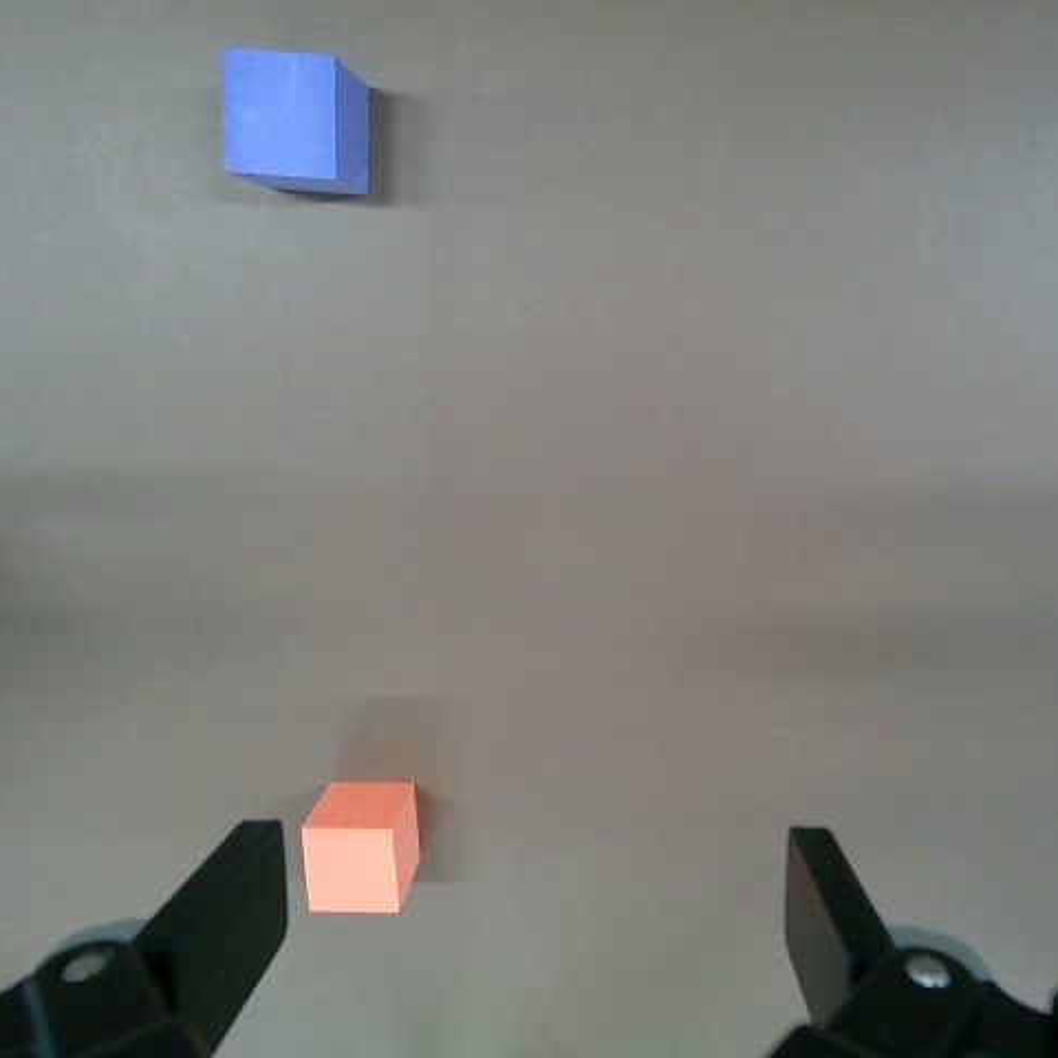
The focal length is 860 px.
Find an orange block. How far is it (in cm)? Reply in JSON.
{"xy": [362, 825], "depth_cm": 55.4}
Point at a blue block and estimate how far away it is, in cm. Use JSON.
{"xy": [294, 104], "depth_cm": 44.1}
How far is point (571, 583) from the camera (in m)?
0.564
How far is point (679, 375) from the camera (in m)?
0.530
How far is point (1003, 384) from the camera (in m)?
0.528
